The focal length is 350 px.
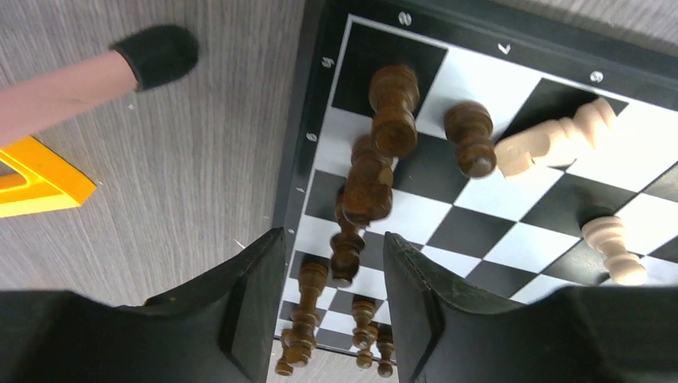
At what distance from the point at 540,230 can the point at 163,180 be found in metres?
0.196

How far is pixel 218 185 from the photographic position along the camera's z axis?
19.0cm

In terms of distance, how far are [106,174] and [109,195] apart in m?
0.019

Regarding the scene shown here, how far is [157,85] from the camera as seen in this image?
12.5 centimetres

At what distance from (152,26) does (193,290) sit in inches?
4.22

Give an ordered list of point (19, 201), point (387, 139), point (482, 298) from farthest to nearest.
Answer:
point (19, 201), point (387, 139), point (482, 298)

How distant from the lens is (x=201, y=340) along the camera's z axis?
0.058m

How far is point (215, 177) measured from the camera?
0.186 m

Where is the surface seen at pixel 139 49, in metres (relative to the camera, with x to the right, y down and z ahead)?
(-0.067, -0.048, 0.115)

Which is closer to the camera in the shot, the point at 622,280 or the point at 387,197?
the point at 387,197

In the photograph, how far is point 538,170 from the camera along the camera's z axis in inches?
5.32

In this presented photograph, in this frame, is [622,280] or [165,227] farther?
[165,227]

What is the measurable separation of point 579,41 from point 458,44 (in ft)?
0.115

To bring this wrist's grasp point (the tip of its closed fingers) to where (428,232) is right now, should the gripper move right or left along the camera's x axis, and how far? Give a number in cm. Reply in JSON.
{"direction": "right", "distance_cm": 4.7}

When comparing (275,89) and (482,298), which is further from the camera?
(275,89)

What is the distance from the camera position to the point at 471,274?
189 millimetres

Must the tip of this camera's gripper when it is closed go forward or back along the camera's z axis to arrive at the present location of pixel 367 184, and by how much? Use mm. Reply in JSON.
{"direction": "back", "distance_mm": 33}

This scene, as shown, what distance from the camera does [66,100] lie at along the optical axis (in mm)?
102

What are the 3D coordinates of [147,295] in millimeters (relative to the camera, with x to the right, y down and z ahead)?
(-170, 92, 304)

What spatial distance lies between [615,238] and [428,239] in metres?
0.076

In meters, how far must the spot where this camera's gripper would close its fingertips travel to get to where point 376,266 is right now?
0.057

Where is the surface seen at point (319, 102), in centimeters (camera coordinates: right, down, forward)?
(-0.7, -3.3, 12.7)

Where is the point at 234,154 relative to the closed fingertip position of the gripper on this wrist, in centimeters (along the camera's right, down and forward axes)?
(-4.9, -3.7, 2.3)

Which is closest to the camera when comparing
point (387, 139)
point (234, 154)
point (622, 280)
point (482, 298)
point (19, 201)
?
point (482, 298)

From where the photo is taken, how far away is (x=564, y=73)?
0.108 metres

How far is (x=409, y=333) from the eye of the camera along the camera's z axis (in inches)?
3.53

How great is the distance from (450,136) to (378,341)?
18.7 centimetres
